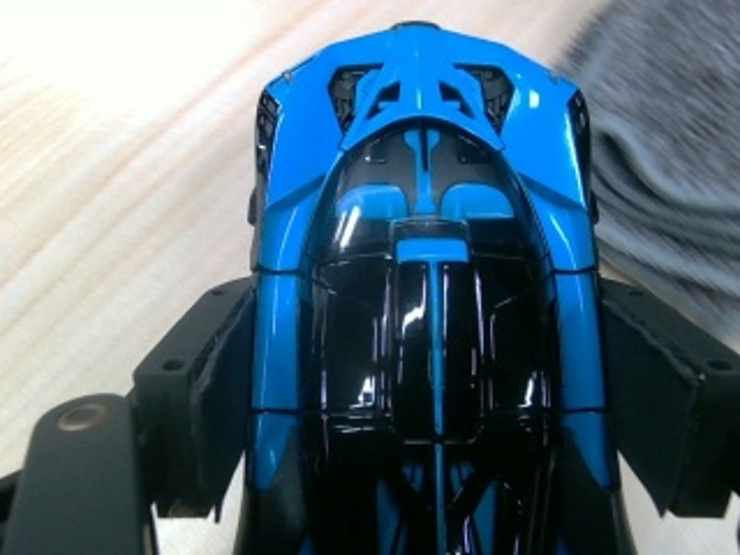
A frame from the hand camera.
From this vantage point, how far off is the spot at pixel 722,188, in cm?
16.0

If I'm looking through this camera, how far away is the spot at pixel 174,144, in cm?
16.1

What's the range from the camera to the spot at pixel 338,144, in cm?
8.9

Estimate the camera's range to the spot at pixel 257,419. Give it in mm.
78

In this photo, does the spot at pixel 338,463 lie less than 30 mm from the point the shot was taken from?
no

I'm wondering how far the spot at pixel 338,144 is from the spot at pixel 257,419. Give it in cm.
4.8

